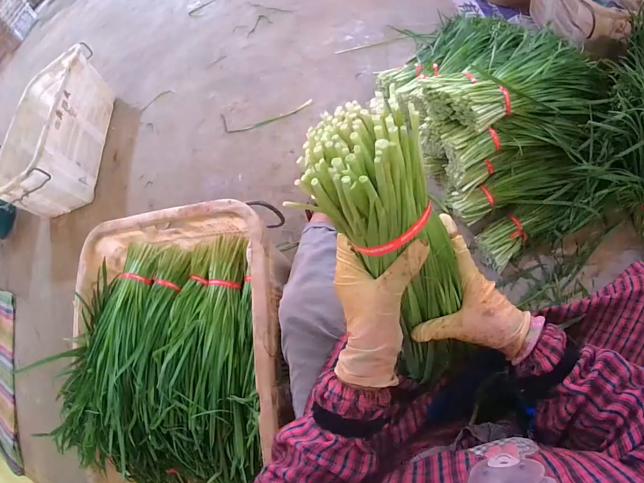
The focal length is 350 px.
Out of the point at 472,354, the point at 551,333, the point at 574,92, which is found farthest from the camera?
the point at 574,92

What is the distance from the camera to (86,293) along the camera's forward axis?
0.651 meters

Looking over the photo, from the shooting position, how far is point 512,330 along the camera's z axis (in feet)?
1.046

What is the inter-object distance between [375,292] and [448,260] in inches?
3.31

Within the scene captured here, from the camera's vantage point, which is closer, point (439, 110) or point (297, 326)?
point (297, 326)

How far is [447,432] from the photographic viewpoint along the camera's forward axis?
37.0 centimetres

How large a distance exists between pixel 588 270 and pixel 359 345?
73.2 centimetres

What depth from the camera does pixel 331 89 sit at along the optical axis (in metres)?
1.038

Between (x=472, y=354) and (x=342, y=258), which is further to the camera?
(x=472, y=354)

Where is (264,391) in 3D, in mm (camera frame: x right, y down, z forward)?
(-85, 222, 473)

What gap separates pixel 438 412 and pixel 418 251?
0.831 feet

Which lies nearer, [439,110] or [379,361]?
[379,361]

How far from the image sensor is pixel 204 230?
0.658 metres

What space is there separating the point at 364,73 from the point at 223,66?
1.865 ft

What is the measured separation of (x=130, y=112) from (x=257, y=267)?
122.6 centimetres

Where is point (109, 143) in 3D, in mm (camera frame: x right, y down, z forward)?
(-956, -398, 1286)

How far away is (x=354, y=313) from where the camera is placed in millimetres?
318

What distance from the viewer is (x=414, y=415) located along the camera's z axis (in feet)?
1.321

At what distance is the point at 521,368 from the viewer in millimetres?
313

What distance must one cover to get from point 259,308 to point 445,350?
27.4cm

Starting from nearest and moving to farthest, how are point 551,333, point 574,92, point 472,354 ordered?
point 551,333 → point 472,354 → point 574,92

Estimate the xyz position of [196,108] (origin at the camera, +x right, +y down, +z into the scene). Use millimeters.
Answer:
(-471, -477, 1153)

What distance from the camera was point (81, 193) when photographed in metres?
1.155
